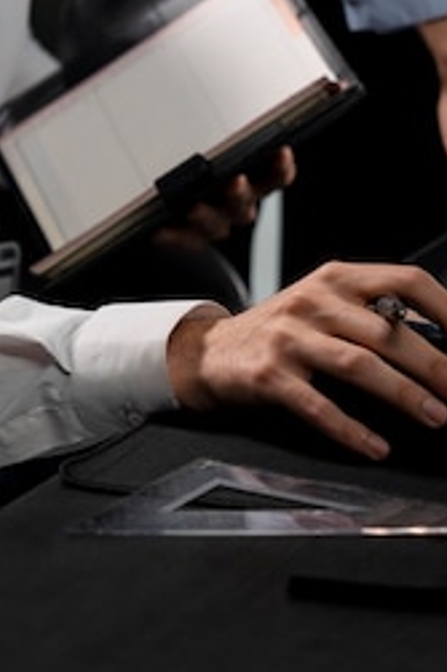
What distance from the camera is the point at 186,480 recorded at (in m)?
1.28

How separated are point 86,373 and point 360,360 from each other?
211mm

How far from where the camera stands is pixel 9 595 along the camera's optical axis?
1145 mm

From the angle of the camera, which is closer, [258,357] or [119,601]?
[119,601]

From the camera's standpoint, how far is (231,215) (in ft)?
6.20

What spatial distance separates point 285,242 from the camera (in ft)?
8.10

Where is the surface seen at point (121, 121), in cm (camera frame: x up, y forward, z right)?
(17, 181, -8)

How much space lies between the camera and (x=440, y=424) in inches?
51.1

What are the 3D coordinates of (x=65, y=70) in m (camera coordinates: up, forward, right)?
(0.22, 1.88, -0.13)

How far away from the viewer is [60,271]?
174 centimetres

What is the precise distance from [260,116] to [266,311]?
43cm

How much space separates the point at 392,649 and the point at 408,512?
0.53ft

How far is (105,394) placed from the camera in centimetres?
143

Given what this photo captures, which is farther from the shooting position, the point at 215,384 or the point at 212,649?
the point at 215,384

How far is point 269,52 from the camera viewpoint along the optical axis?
70.4 inches

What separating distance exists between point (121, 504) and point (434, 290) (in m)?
0.24

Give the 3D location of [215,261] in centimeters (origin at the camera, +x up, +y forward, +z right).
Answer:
(7, 202, -1)

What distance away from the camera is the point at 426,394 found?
1.30 metres

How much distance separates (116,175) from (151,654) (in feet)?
2.52

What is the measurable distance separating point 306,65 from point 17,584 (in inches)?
28.5
